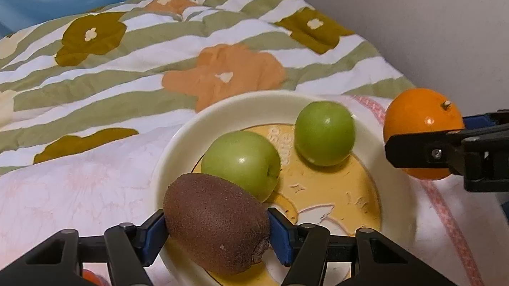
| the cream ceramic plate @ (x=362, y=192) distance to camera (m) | 0.197 |
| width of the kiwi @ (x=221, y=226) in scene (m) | 0.060 |
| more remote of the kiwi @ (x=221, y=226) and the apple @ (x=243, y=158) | apple |
